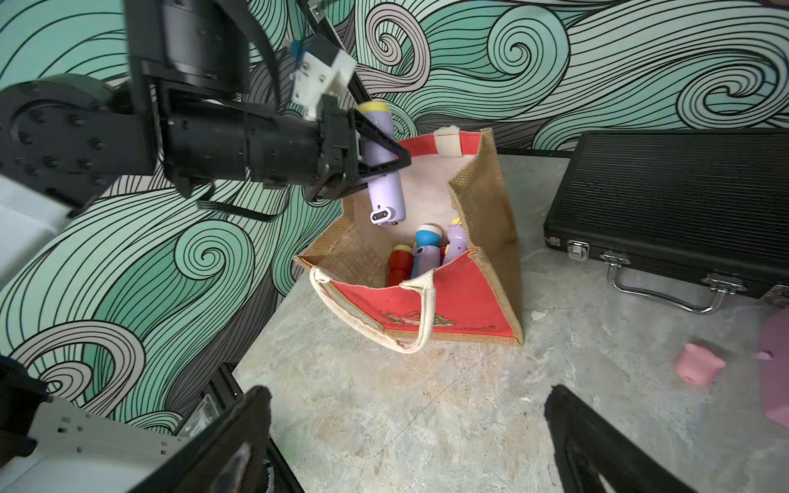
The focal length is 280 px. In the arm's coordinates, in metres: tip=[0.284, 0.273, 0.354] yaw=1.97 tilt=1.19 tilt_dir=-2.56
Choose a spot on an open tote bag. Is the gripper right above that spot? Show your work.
Open tote bag: at (469, 294)
Spot straight below the gripper: (523, 465)
Offset right in the image: about -0.003 m
Offset up in the image: about 0.136 m
Image right, in the arm's axes = (cos(yaw), sin(yaw)) = (cos(1.97), sin(1.97)) = (-0.389, 0.921)
Image up, in the arm's axes = (-sin(yaw), cos(yaw)) = (-0.921, -0.389)
Move = offset right * image right + offset up * image up = -0.003 * (-0.389, 0.921) + 0.136 * (-0.921, -0.389) = (-0.124, -0.056) m
New position = tip + move = (0.284, 0.273) + (-0.124, -0.056) = (0.160, 0.217) m
Distance to move = sqrt((-0.124)^2 + (-0.056)^2) = 0.136 m
Lined up (within 0.02 m)? 0.136 >= 0.02, so no
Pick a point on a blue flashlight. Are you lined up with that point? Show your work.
Blue flashlight: at (428, 241)
Spot straight below the gripper: (523, 465)
Offset right in the image: about -0.078 m
Offset up in the image: about 0.305 m
Image right, in the arm's axes = (cos(yaw), sin(yaw)) = (cos(1.97), sin(1.97)) = (-0.389, 0.921)
Image up, in the arm's axes = (-sin(yaw), cos(yaw)) = (-0.921, -0.389)
Move = offset right * image right + offset up * image up = -0.078 * (-0.389, 0.921) + 0.305 * (-0.921, -0.389) = (-0.251, -0.190) m
New position = tip + move = (0.284, 0.273) + (-0.251, -0.190) = (0.033, 0.083) m
Distance to move = sqrt((-0.251)^2 + (-0.190)^2) = 0.315 m
Lined up (within 0.02 m)? 0.315 >= 0.02, so no
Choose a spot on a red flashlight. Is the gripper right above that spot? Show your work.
Red flashlight: at (399, 263)
Spot straight below the gripper: (523, 465)
Offset right in the image: about -0.143 m
Offset up in the image: about 0.287 m
Image right, in the arm's axes = (cos(yaw), sin(yaw)) = (cos(1.97), sin(1.97)) = (-0.389, 0.921)
Image up, in the arm's axes = (-sin(yaw), cos(yaw)) = (-0.921, -0.389)
Move = offset right * image right + offset up * image up = -0.143 * (-0.389, 0.921) + 0.287 * (-0.921, -0.389) = (-0.209, -0.243) m
New position = tip + move = (0.284, 0.273) + (-0.209, -0.243) = (0.075, 0.030) m
Distance to move = sqrt((-0.209)^2 + (-0.243)^2) = 0.321 m
Lined up (within 0.02 m)? 0.321 >= 0.02, so no
